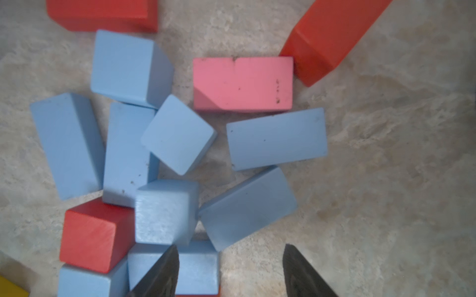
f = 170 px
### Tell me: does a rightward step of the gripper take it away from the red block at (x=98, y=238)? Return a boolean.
true

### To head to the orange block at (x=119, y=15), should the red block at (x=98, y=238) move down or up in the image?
up

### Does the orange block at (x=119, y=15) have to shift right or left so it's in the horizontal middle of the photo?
right

